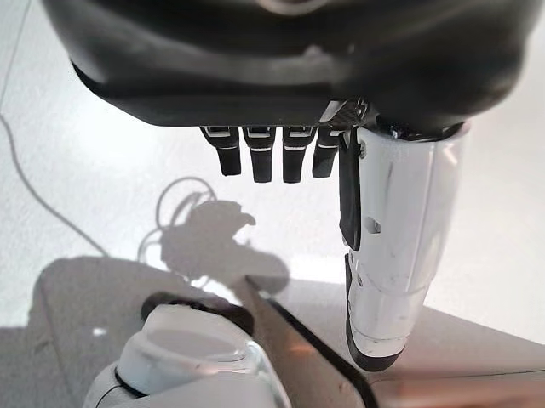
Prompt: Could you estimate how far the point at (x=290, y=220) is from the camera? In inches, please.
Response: 21.4 in

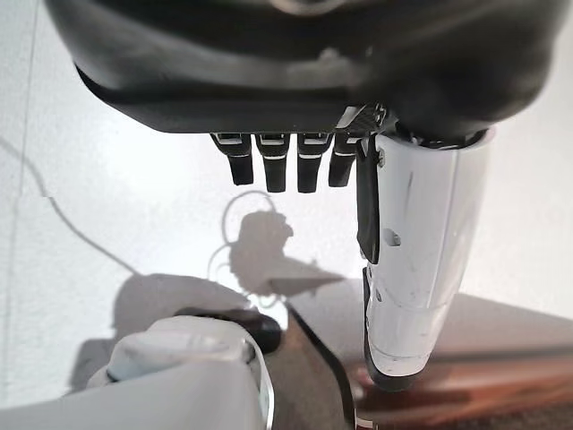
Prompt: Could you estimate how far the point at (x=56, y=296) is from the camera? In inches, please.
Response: 18.1 in

